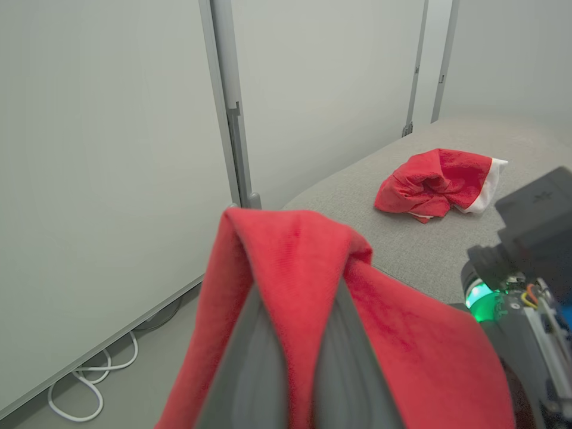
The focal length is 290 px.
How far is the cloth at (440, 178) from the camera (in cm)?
48.3
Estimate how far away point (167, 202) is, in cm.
65.1
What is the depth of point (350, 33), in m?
0.936
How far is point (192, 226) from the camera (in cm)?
72.5
